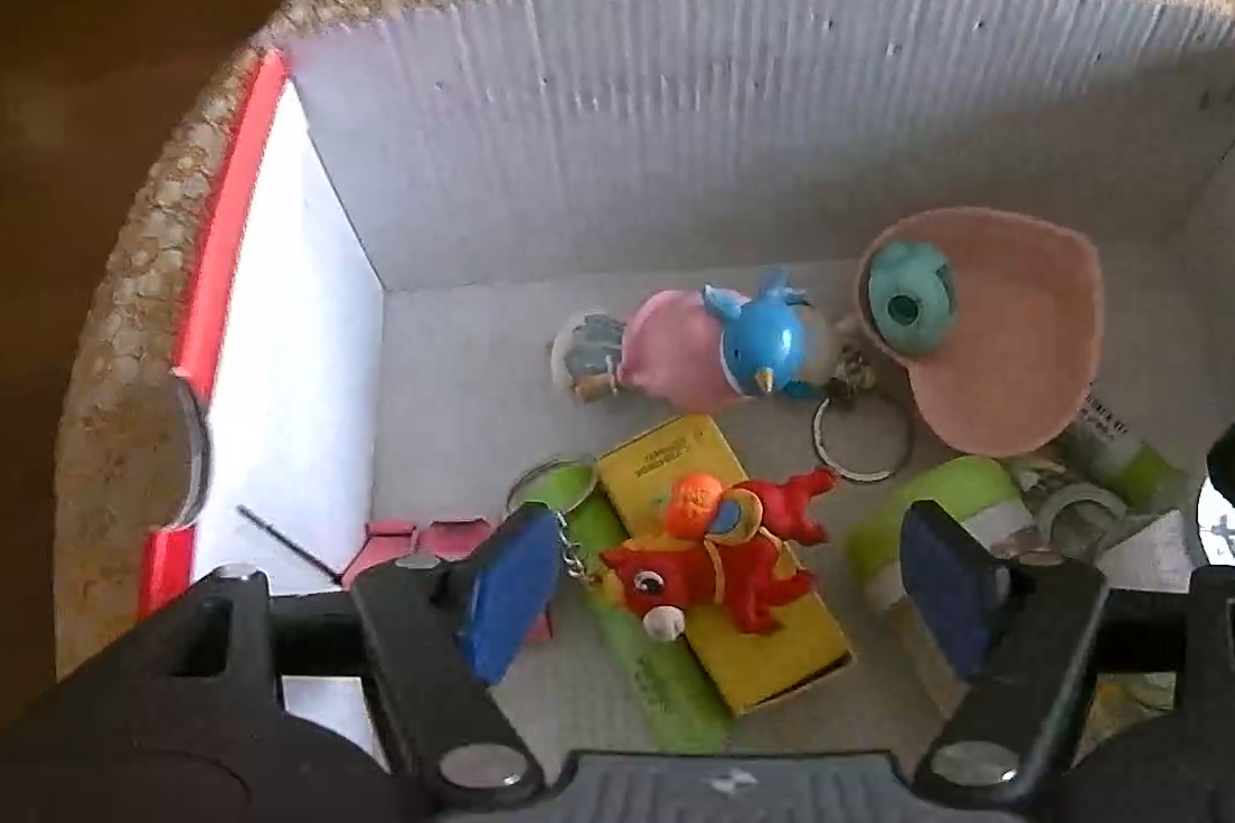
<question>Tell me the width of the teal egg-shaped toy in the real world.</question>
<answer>Around 0.9 inches</answer>
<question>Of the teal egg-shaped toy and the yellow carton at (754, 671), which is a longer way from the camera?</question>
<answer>The teal egg-shaped toy</answer>
